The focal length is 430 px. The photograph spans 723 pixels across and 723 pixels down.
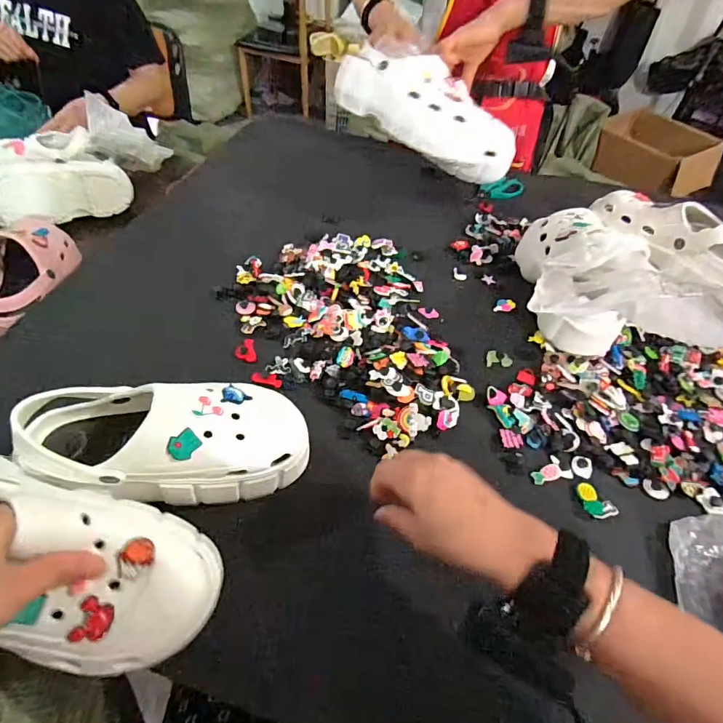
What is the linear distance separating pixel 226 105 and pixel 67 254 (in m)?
2.115

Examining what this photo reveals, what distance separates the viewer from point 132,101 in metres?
1.151

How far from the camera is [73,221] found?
85.3 cm

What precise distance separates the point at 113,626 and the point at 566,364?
539 mm

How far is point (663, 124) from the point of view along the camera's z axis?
2.052 meters

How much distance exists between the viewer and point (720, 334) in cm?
43.8

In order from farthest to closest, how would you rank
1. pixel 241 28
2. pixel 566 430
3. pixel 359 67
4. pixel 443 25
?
pixel 241 28 > pixel 443 25 > pixel 359 67 > pixel 566 430

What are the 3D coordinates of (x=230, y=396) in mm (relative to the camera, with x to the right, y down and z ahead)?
(-124, 33, 408)

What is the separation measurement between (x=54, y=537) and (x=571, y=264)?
540mm

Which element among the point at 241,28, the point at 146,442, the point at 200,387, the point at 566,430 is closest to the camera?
the point at 146,442

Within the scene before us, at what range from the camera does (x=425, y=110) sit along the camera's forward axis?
633 millimetres

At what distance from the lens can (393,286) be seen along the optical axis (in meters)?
0.638

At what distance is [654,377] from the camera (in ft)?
1.830

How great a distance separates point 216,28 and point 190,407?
8.344 ft

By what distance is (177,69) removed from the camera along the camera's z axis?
55.24 inches

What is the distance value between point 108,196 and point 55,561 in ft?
2.597

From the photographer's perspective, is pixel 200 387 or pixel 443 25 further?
pixel 443 25

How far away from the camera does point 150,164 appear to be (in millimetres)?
961

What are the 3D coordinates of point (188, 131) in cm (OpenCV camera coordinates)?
(-48.9, -65.2, 122.7)

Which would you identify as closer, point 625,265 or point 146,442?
point 146,442

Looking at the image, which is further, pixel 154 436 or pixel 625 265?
pixel 625 265

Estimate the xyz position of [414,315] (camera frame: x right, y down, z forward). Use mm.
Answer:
(73, -64, 603)

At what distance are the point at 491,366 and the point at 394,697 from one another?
1.224 ft
